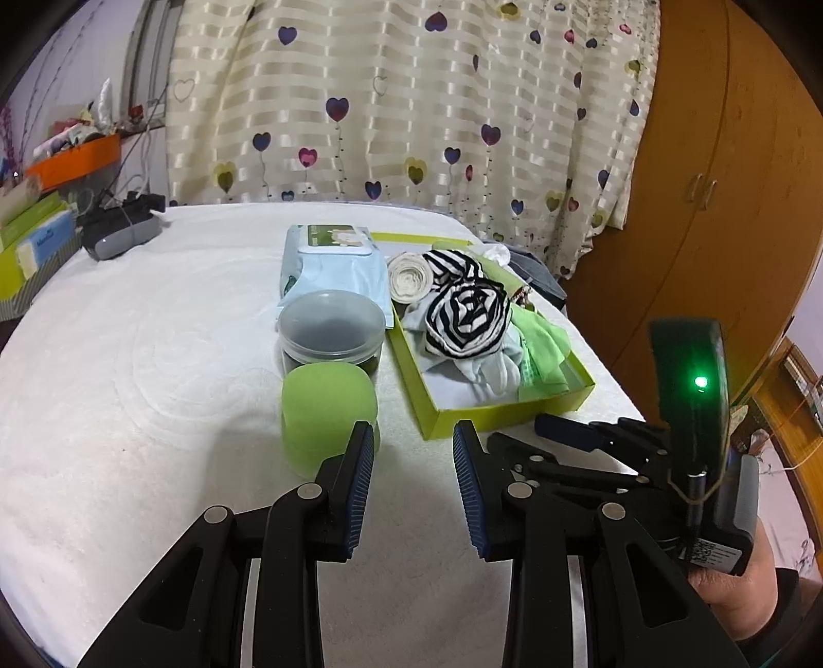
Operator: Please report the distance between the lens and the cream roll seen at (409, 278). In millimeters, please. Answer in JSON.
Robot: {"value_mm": 271}
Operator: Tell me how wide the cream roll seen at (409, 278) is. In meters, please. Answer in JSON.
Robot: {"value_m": 0.038}
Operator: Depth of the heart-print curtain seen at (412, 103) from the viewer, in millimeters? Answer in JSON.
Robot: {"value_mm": 603}
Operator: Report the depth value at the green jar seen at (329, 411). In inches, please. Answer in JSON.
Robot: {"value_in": 5.7}
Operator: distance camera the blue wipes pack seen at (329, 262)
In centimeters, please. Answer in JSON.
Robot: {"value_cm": 24.3}
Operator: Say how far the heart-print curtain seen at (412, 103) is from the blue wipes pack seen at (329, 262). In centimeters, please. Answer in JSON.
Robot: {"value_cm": 64.3}
